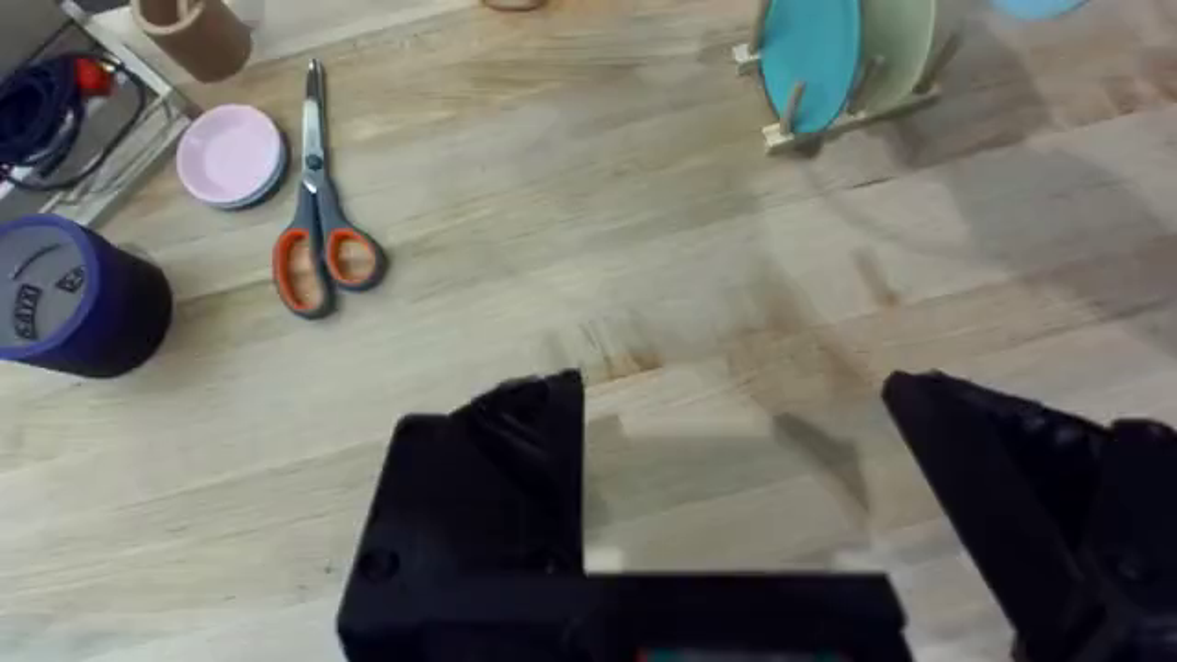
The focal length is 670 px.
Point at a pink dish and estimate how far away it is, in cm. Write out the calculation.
Position in the image: (230, 155)
Endpoints: (181, 178), (277, 130)
Size in the image = √((277 − 181)² + (178 − 130)²) = 107 px
Physical size ≈ 7.9 cm
Depth = focal length × physical size ÷ size in the image = 670 × 7.9 ÷ 107 = 49.5 cm
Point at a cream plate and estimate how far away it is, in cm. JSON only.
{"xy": [896, 46], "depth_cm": 41.1}
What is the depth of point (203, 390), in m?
0.479
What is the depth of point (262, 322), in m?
0.487
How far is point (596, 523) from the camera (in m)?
0.436
